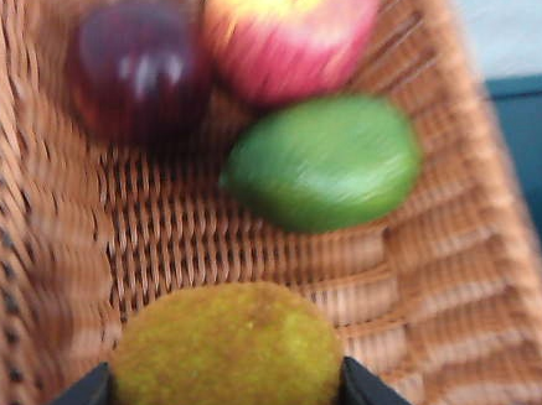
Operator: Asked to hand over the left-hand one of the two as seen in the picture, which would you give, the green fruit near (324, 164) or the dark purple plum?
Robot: the dark purple plum
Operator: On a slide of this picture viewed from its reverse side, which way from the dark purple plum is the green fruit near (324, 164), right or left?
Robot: left
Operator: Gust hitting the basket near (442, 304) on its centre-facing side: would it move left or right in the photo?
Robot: right
